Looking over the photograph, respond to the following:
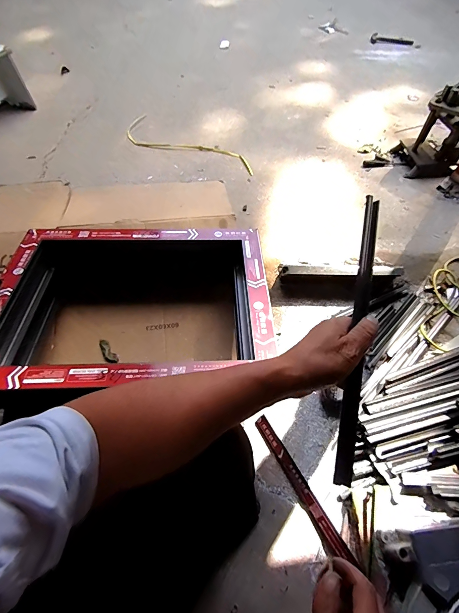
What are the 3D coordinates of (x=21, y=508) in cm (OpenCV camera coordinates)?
(-13.4, 13.0, 20.0)

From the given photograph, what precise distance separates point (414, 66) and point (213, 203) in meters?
1.975

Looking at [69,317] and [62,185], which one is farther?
[62,185]

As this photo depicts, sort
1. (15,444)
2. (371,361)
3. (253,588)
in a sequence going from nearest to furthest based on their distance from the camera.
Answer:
(15,444)
(253,588)
(371,361)

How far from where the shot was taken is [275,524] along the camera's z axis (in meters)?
0.694

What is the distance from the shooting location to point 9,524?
188 millimetres

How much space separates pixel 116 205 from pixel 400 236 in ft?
3.362

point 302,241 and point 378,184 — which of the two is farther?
point 378,184

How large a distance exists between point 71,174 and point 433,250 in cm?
140.1

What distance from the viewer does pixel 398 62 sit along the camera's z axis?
2.069 meters

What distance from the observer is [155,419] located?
0.293m

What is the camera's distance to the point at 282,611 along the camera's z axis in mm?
621

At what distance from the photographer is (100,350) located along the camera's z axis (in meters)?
0.882

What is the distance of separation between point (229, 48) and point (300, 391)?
8.763ft

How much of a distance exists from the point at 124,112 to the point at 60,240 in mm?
1065

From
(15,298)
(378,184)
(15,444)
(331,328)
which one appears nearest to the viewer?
(15,444)

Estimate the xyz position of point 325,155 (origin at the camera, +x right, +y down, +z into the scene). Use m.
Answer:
(0.441, -0.694, 1.428)

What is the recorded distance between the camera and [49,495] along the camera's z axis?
0.702 feet

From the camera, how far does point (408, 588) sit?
0.599m

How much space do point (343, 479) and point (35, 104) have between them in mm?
2080

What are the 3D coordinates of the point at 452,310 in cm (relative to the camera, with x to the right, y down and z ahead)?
(70.7, 1.2, 98.4)

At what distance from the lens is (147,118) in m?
1.553

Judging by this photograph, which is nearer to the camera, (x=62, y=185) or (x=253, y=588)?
(x=253, y=588)
